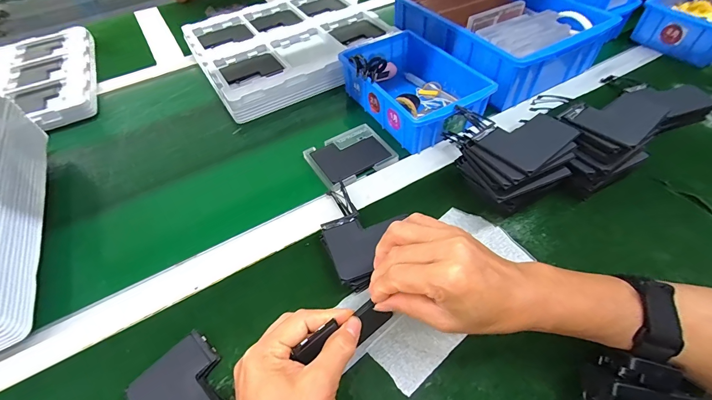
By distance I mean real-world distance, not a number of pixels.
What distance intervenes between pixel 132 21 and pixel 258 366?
0.831m

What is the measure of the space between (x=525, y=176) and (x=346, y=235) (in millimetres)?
181

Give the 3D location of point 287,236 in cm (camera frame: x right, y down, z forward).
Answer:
(-7.5, 4.1, 37.2)

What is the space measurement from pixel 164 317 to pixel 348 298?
177 millimetres

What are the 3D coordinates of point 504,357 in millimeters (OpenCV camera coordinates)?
(127, 135, 288)

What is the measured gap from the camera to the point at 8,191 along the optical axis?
34.5cm

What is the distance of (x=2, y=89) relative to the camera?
552 mm

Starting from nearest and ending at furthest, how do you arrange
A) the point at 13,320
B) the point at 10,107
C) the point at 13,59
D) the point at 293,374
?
the point at 293,374 < the point at 13,320 < the point at 10,107 < the point at 13,59

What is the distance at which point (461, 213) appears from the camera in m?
0.381

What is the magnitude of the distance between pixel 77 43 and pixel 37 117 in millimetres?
230

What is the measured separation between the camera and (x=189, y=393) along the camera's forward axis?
0.885ft

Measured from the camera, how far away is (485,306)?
22.4 cm

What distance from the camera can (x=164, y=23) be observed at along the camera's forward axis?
71.8cm

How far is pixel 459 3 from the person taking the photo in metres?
0.632

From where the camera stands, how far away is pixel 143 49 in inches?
25.65

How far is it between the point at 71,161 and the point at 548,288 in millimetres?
601

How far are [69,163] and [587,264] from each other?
2.176 ft

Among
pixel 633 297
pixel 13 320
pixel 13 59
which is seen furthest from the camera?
pixel 13 59

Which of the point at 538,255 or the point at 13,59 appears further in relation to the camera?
the point at 13,59

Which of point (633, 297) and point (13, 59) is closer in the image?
point (633, 297)

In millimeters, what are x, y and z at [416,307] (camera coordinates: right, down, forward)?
(45, 80, 251)

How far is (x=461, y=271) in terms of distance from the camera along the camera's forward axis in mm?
220
